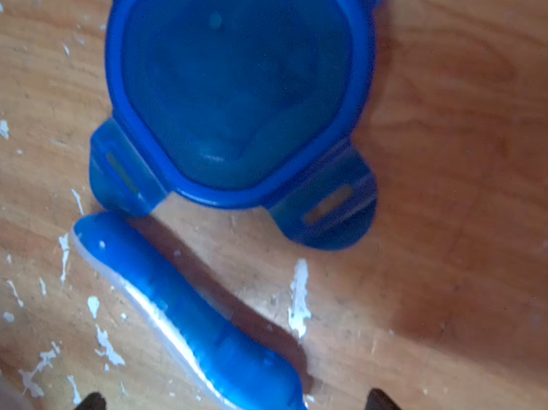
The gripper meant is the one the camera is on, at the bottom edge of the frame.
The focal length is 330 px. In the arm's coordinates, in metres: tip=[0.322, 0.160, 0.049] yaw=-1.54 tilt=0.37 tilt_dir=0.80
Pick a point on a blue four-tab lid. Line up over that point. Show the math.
Blue four-tab lid: at (242, 25)
Where the gripper would land: (256, 359)
Gap right in the picture ≈ -0.007 m
Gap up in the picture ≈ 0.104 m
Picture right, in the arm's axes = (cos(yaw), sin(yaw)) = (cos(-1.54), sin(-1.54)) = (0.031, -1.000)
Picture up, in the arm's axes = (-sin(yaw), cos(yaw)) = (1.000, 0.031)
Move = gap right × picture right + gap up × picture up = -0.007 × (0.031, -1.000) + 0.104 × (1.000, 0.031) = (0.104, 0.010) m
New position = tip + move = (0.322, 0.160) + (0.104, 0.010) = (0.426, 0.170) m
Length of the move = √(0.104² + 0.010²) = 0.104 m
Lined up before moving (within 0.02 m)? 0.104 ≥ 0.02, so no
